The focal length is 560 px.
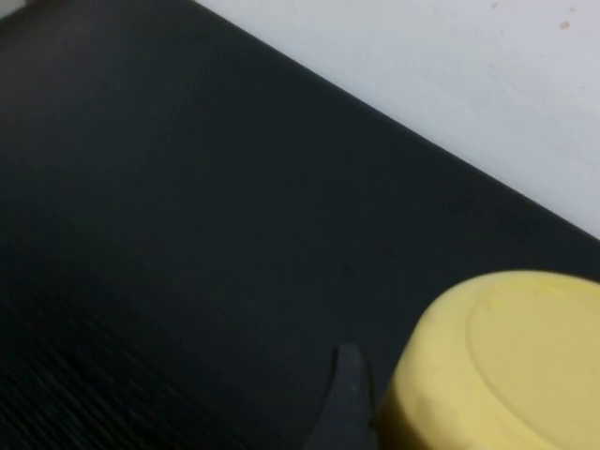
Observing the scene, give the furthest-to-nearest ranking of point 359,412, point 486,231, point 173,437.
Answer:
point 486,231, point 173,437, point 359,412

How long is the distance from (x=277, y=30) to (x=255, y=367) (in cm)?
25.1

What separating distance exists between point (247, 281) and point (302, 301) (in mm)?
34

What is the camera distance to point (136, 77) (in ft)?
1.337

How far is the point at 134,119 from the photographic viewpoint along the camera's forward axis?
386 mm

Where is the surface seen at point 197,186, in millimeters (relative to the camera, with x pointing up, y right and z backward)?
(29, -60, -359)

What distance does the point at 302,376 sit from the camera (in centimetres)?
29.8

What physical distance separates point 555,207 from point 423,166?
9.1cm

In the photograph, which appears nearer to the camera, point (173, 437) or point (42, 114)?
point (173, 437)

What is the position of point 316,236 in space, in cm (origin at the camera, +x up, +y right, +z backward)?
(-0.3, 1.5, -34.4)

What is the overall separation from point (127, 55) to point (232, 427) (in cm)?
27.9

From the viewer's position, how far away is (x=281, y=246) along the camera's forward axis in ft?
1.113

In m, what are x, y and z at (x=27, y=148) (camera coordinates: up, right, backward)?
(0.053, -0.170, -0.367)

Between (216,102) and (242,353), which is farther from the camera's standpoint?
(216,102)

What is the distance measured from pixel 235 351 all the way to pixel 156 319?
4.8 cm

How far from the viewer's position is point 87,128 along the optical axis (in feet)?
1.243

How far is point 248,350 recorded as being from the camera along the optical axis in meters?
0.303

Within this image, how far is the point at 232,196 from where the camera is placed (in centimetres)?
35.7

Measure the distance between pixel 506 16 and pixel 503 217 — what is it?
12.9 centimetres

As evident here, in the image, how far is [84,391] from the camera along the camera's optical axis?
0.950 ft

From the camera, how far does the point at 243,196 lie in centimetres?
35.7

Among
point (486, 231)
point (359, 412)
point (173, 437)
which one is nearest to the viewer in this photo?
point (359, 412)
